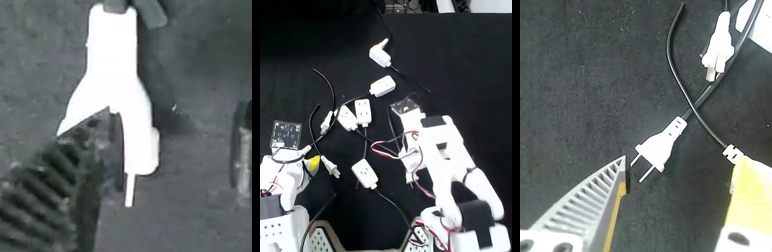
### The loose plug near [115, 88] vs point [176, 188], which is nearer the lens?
The loose plug near [115, 88].

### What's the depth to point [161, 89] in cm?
13.8 centimeters.

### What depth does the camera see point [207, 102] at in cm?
13.9 centimeters.

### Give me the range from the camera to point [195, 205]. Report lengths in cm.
16.2 centimeters.

